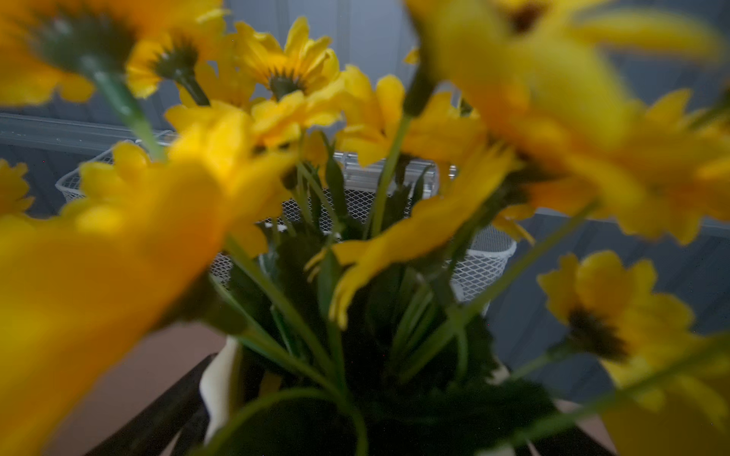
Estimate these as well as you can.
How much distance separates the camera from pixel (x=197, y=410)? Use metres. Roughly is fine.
around 0.07 m

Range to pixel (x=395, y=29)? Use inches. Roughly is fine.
around 10 in

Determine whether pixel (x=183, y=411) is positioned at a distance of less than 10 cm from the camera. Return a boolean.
true

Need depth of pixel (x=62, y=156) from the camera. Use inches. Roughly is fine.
around 15 in

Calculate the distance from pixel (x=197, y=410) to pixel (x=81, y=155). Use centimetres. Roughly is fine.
around 49 cm

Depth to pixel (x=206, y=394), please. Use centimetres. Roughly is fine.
around 7 cm

